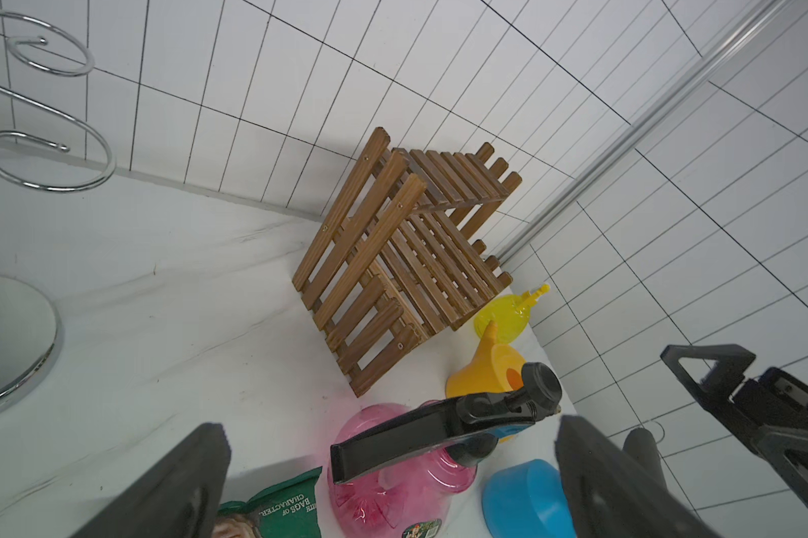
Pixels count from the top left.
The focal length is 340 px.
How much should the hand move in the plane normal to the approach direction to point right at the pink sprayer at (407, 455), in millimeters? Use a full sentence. The gripper should go 24 mm to the right and 181 mm down.
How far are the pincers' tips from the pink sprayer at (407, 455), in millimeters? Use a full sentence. The pink sprayer at (407, 455) is located 213 mm from the end effector's fingertips.
